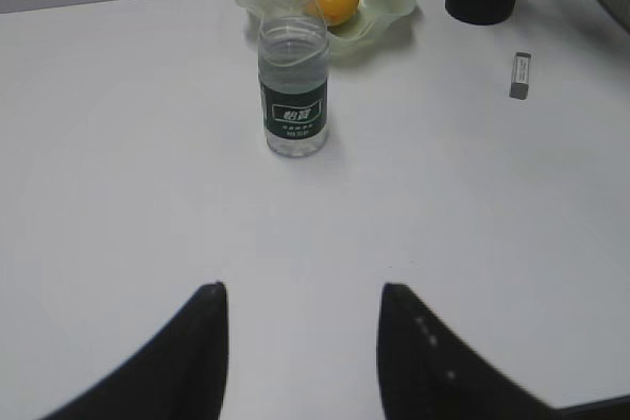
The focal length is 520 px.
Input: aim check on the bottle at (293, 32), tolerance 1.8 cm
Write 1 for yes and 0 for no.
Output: 0
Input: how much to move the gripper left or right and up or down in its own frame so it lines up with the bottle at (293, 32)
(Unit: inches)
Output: 0.1 to the left, 1.5 up
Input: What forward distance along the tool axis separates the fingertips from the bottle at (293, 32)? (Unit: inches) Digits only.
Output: 12.3
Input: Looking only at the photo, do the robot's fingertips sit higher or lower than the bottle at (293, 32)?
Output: lower
